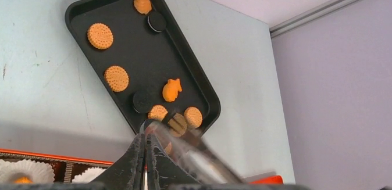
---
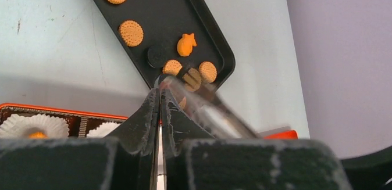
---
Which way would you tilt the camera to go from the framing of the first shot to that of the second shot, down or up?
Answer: Down
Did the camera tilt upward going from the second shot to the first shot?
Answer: Yes
